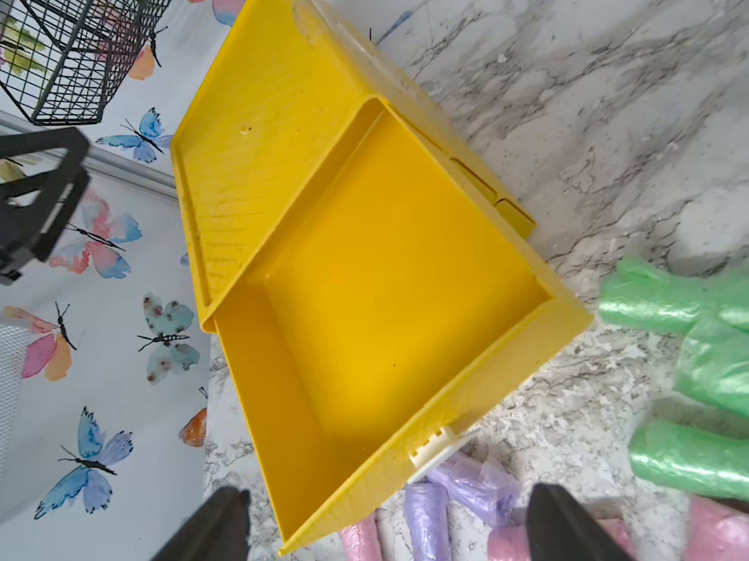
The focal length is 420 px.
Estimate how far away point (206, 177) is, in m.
0.333
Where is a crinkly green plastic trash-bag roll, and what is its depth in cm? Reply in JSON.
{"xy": [653, 300], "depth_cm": 27.8}
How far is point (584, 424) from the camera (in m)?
0.321
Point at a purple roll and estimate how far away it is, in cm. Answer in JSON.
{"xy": [479, 484], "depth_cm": 32.9}
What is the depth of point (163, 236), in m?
0.797
